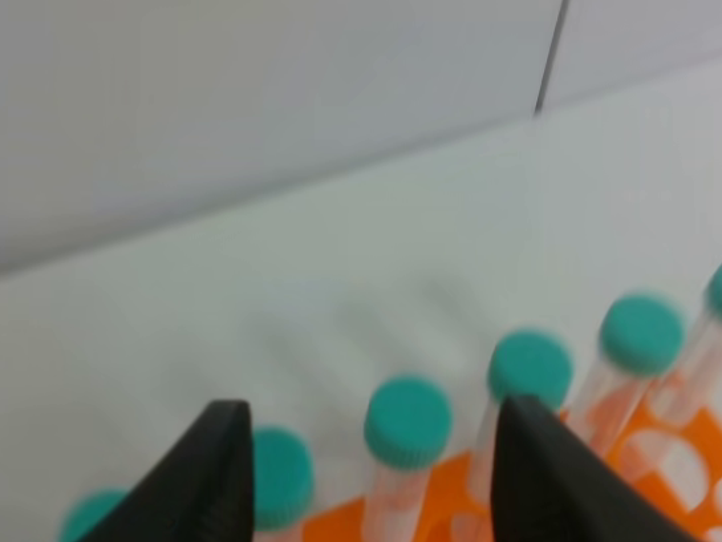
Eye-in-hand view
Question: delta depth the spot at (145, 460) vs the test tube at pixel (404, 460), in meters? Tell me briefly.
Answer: 0.114 m.

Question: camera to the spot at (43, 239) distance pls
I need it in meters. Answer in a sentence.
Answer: The spot at (43, 239) sits about 0.368 m away.

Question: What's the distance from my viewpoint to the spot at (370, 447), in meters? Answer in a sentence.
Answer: It's roughly 0.197 m from the lens.

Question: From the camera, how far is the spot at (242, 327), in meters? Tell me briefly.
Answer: 0.350 m from the camera.

